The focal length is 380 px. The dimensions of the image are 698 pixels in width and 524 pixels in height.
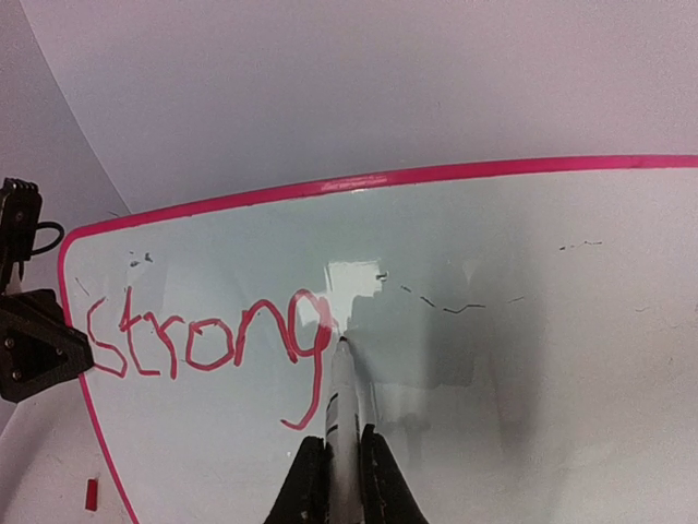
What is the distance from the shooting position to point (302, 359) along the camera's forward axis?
0.16 metres

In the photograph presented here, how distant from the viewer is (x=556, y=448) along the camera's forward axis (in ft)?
0.45

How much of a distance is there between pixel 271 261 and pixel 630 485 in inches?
8.41

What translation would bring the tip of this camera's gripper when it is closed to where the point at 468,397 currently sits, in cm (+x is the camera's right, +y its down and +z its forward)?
(5.0, 0.4, 4.9)

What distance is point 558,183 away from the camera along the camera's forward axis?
130 millimetres

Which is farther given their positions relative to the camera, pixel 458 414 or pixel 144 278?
pixel 144 278

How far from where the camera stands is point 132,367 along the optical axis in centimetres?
17.9

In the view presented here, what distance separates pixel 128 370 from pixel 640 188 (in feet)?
0.88

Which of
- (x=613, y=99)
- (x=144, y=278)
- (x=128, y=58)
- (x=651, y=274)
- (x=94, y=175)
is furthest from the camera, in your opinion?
(x=94, y=175)

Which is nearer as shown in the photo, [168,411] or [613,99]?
[168,411]

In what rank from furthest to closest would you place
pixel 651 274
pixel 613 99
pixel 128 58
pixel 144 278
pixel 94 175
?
pixel 94 175 > pixel 128 58 > pixel 613 99 > pixel 144 278 > pixel 651 274

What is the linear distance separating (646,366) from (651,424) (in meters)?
0.03

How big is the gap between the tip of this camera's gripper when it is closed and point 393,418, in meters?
0.06

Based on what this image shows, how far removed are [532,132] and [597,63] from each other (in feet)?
0.41

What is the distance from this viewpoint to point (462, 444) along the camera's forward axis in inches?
5.65

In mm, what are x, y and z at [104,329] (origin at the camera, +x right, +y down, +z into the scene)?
(-134, 37, 181)

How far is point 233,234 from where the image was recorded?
0.526ft

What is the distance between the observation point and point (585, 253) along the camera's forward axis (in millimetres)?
129

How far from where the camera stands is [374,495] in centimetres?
6.4

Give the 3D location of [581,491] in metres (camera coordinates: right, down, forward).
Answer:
(0.118, 0.112, 0.135)

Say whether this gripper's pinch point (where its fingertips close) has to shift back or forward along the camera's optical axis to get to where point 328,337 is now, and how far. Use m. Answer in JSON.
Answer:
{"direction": "forward", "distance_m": 0.061}

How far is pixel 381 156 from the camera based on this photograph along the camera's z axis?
520 millimetres

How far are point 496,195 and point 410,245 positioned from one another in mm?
39

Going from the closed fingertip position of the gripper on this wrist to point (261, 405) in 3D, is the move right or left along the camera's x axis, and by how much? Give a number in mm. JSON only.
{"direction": "left", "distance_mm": 39}

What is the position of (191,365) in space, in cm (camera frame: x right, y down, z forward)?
(-7.4, 5.0, 17.1)

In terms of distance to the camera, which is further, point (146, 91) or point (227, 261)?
point (146, 91)

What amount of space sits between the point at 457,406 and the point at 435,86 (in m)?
0.40
